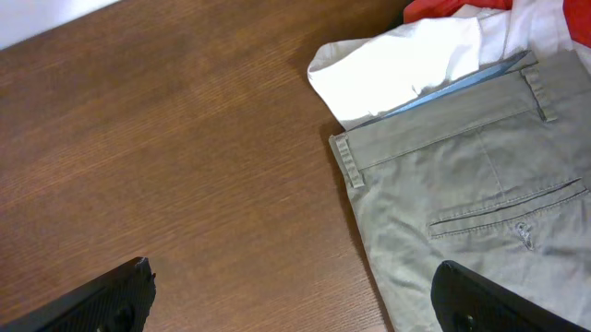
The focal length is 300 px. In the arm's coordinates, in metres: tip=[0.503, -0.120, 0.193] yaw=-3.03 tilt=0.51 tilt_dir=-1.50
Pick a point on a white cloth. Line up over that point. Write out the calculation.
White cloth: pixel (372, 73)
Spot straight below the gripper: (289, 217)
Gap right in the image ≈ 0.074 m
Gap up in the image ≈ 0.132 m
Image right, in the arm's axes = (cos(yaw), sin(yaw)) = (cos(-3.03), sin(-3.03)) = (-0.994, -0.111)
Image up, in the arm's axes = (-sin(yaw), cos(yaw)) = (0.111, -0.994)
Move = gap right * image right + gap up * image up = 0.074 * (-0.994, -0.111) + 0.132 * (0.111, -0.994) = (-0.059, -0.139) m
Target = tip + move = (0.503, -0.120) + (-0.059, -0.139) = (0.444, -0.259) m
Distance to move = sqrt((-0.059)^2 + (-0.139)^2) = 0.151 m
Lined up before the move (within 0.02 m)? 0.151 >= 0.02, so no
